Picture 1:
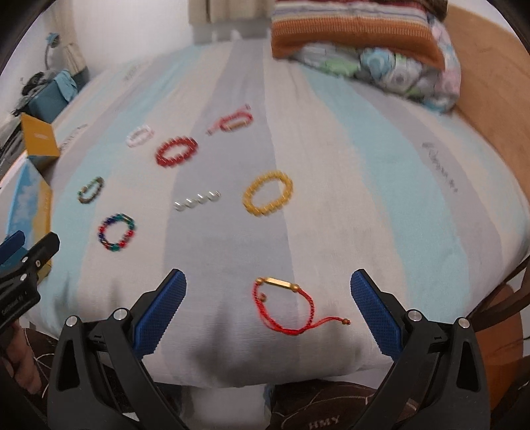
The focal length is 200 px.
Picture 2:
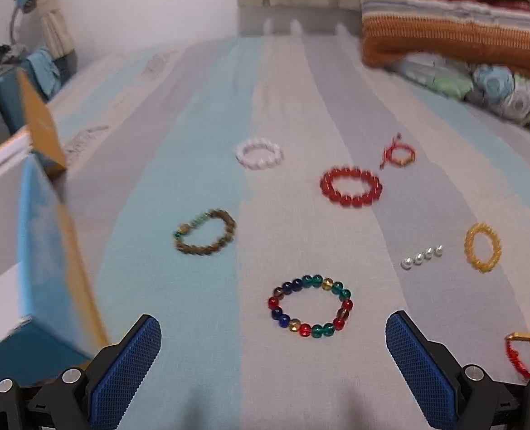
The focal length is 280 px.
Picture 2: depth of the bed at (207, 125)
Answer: roughly 48.1 centimetres
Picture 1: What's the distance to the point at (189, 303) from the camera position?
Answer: roughly 19.0 centimetres
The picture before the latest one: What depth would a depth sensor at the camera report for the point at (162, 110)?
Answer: roughly 42.0 centimetres
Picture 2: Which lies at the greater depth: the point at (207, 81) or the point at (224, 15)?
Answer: the point at (224, 15)
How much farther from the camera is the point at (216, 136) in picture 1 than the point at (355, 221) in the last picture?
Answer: 4.4 centimetres
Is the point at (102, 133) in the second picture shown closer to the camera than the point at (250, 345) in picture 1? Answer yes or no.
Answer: no
